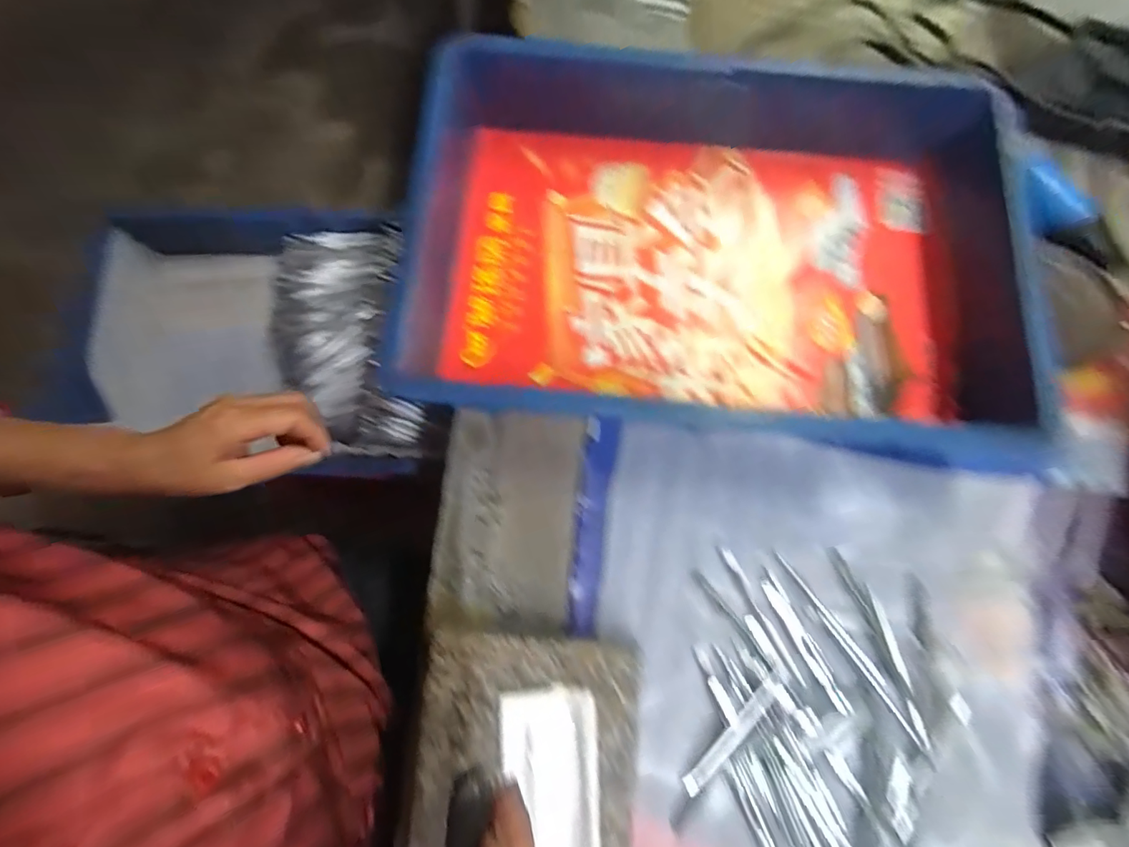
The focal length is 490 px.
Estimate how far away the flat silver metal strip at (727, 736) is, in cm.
32.2
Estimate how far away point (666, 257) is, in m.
0.396
